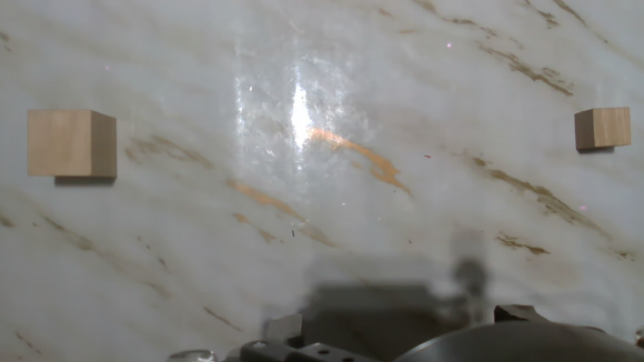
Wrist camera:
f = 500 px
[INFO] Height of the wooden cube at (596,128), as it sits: 28 millimeters
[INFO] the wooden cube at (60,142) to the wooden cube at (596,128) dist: 414 millimeters
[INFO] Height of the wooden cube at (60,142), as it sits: 47 millimeters
